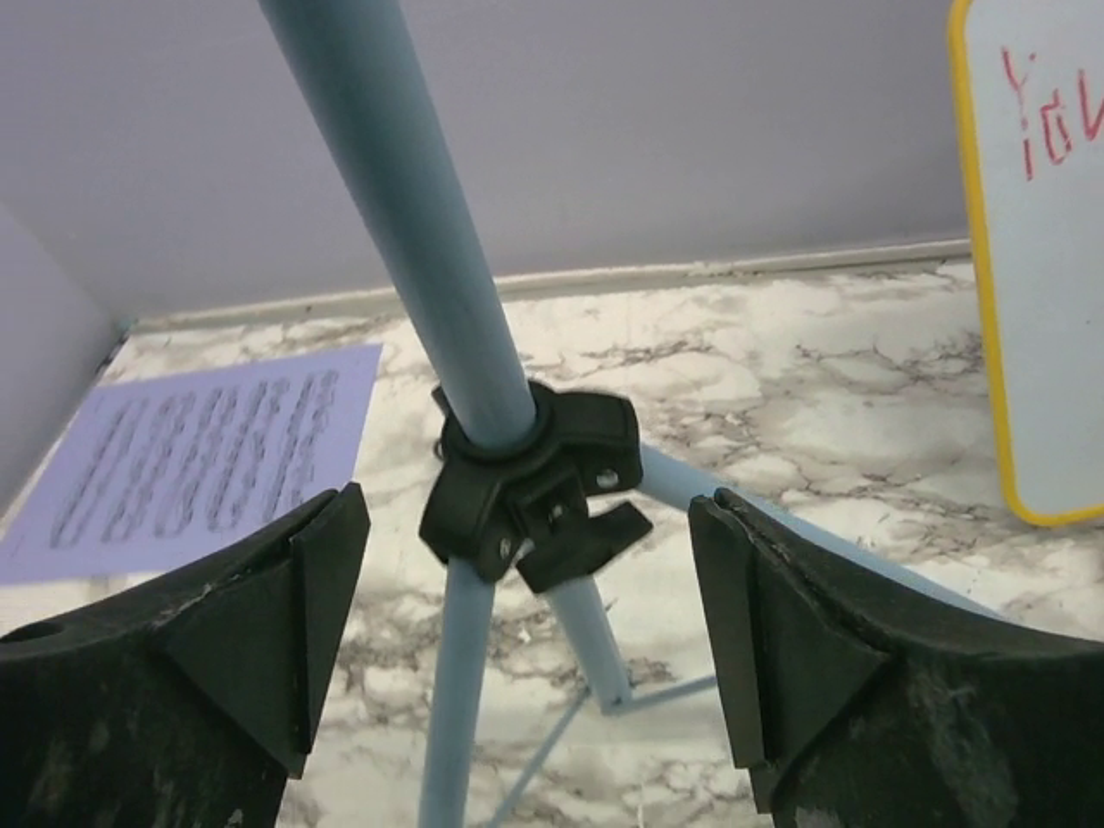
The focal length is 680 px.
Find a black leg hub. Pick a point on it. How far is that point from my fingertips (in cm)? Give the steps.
Where the fingertips would meet: at (530, 507), depth ~ 14.9 cm
Black leg hub: at (526, 482), depth ~ 16.6 cm
Forward = object depth - fingertip depth = 16.6 - 14.9 = 1.7 cm
Right of the fingertips ~ -0.2 cm
Down from the fingertips ~ -0.4 cm
Total distance = sqrt(forward**2 + right**2 + down**2) = sqrt(1.7**2 + (-0.2)**2 + (-0.4)**2) = 1.8 cm
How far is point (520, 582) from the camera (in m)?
0.43
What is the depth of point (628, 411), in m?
0.18
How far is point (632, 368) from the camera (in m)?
0.52
